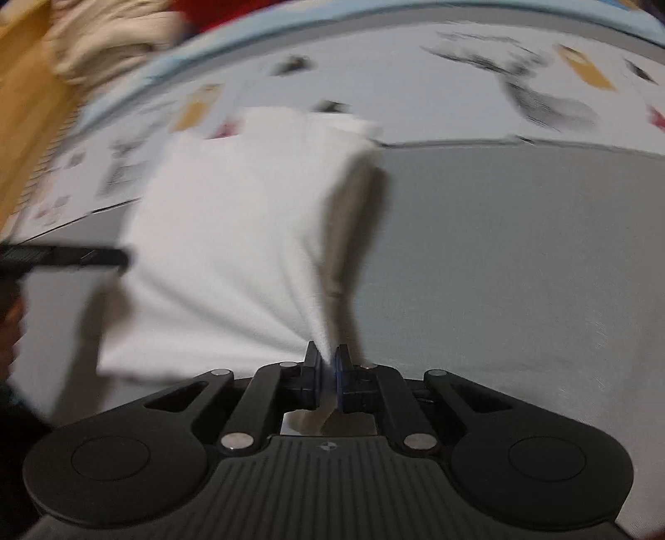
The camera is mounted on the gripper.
**Question:** is the point at column 549, row 164 further away than 10 cm from cam
(yes/no)
**Answer:** Yes

**Question:** Work out how far the point at column 161, row 371 is from the camera's viewpoint.
**Answer:** 18.6 cm

**Question:** What's the distance from my viewpoint to the point at column 538, row 213?
**Answer:** 20.9 cm

**Question:** How far from the camera would you say the point at column 516, row 515 is?
**Answer:** 3.2 cm

**Question:** What's the range from the camera to the point at column 156, row 49?
**Answer:** 60.9 cm

**Question:** What is the direct line distance between the point at column 516, row 515 and the point at column 80, row 357?
**Answer:** 42.4 cm

**Question:** Where along the depth axis is the point at column 407, row 280, counting from the camera?
**Answer:** 21.9 cm

